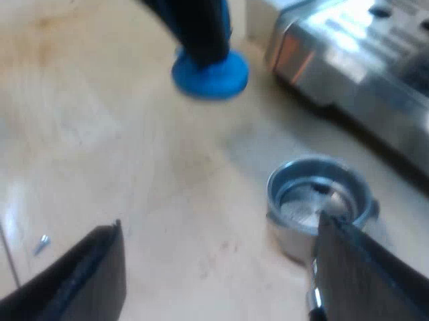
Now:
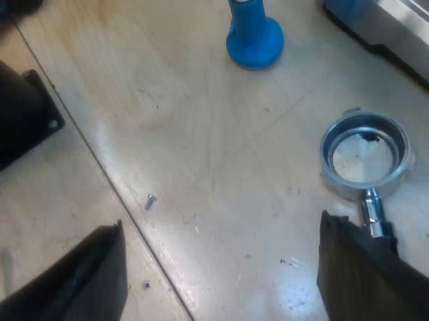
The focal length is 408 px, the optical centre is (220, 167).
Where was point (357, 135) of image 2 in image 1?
[308, 186]
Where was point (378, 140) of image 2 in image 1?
[332, 193]
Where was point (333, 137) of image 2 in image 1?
[283, 181]
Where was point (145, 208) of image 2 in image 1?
[32, 253]
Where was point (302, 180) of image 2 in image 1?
[241, 235]
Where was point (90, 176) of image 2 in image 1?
out of view
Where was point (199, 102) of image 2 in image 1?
[131, 144]
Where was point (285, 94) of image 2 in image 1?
[229, 146]
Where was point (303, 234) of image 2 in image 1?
[236, 301]
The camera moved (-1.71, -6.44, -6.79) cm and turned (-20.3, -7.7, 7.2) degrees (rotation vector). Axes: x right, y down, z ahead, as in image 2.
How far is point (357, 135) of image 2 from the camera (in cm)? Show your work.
In image 1: (308, 186)
Lens distortion: small
Corrected for the turn = (308, 186) rotated by (20.3, 7.7, -7.2) degrees = (367, 19)
Disparity in y = 19 - 135 = -116 px
Pixels from centre = 19 - 167 = -148 px
Depth = (focal length × move down - pixels from centre × move ahead) / disparity = (408 × (-6.44) - (-148) × (-6.79)) / (-116) = (-2627.52 - 1004.92) / (-116) = -3632.44 / (-116) = 31.3 cm
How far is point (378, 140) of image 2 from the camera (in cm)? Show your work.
In image 1: (332, 193)
Lens distortion: small
Corrected for the turn = (332, 193) rotated by (20.3, 7.7, -7.2) degrees = (394, 23)
Disparity in y = 23 - 140 = -117 px
Pixels from centre = 23 - 167 = -144 px
Depth = (focal length × move down - pixels from centre × move ahead) / disparity = (408 × (-6.44) - (-144) × (-6.79)) / (-117) = (-2627.52 - 977.76) / (-117) = -3605.28 / (-117) = 30.8 cm
